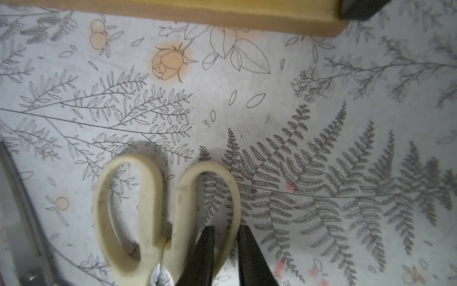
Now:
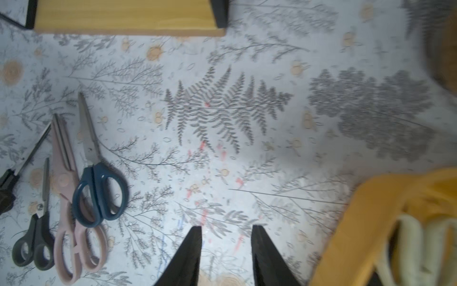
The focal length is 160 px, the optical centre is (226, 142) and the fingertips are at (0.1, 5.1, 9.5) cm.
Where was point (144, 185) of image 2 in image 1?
out of view
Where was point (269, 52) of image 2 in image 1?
[432, 82]
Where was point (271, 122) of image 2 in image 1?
[426, 230]
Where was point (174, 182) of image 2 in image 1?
out of view
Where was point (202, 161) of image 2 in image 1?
out of view
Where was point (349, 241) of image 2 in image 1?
out of view
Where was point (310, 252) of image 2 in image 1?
out of view
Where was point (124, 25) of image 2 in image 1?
out of view
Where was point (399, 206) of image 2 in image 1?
out of view
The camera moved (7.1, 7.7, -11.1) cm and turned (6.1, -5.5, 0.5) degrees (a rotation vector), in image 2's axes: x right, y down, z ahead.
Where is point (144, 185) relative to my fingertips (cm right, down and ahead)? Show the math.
Same point in image 1: out of view, so can't triangulate
Depth by eye ≈ 20.4 cm
Right of the camera ≈ -10.4 cm
Down from the camera ≈ 5.1 cm
Offset = (right, down, depth) − fingertips = (-10.4, 5.1, 20.4) − (0.1, 5.1, 9.5) = (-10.5, 0.0, 10.9) cm
Would closing now pinch that exact spot? no
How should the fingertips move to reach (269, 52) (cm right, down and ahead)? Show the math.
Same point in image 1: (432, 82)
Lens distortion: small
Corrected for the turn = (432, 82) rotated by (-6.1, 5.5, -0.5) degrees = (469, 92)
Disparity in x = 469 − 269 = 200 px
Pixels from centre = 469 − 226 = 243 px
Depth = (focal length × move right − pixels from centre × move ahead) / disparity = (160 × 7.1 − 243 × (-11.1)) / 200 = (1136 − (-2697.3)) / 200 = 3833.3 / 200 = 19.2 cm
Right of the camera ≈ 5.2 cm
Down from the camera ≈ -10.1 cm
Offset = (right, down, depth) − fingertips = (5.2, -10.1, 19.2) − (0.1, 5.1, 9.5) = (5.1, -15.2, 9.7) cm
Would closing now pinch that exact spot? no
